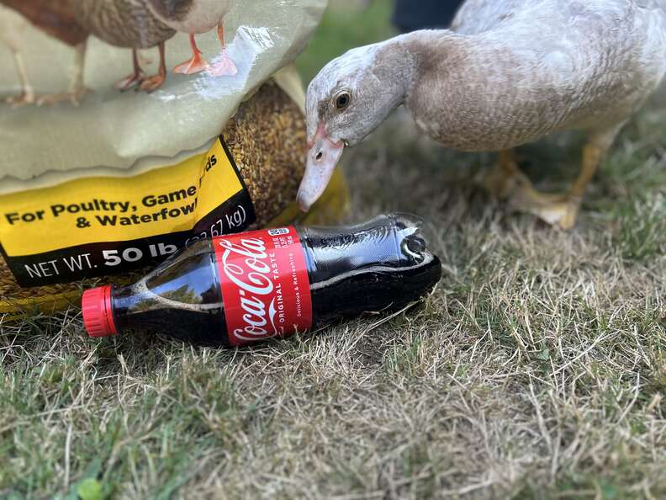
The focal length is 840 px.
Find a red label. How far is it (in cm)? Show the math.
Pixel: (263, 284)
Edges: (257, 231), (269, 337)
Size in pixels = sqrt((269 - 257)**2 + (337 - 231)**2) = 107 px
True size ~ 6.9 cm
Depth = focal length * true size / size in pixels = 840 * 6.9 / 107 = 54.2 cm
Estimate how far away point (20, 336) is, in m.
0.581
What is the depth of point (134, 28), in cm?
51.5
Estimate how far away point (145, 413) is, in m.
0.520
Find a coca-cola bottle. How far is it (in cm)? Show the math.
Pixel: (272, 282)
Edges: (85, 315), (436, 257)
Size in pixels = sqrt((436 - 85)**2 + (315 - 257)**2) = 356 px
True size ~ 23.1 cm
Depth = focal length * true size / size in pixels = 840 * 23.1 / 356 = 54.5 cm
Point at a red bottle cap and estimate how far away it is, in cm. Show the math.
Pixel: (98, 311)
Edges: (95, 288), (102, 336)
Size in pixels = sqrt((102 - 95)**2 + (336 - 288)**2) = 49 px
True size ~ 3.0 cm
Depth = focal length * true size / size in pixels = 840 * 3.0 / 49 = 51.4 cm
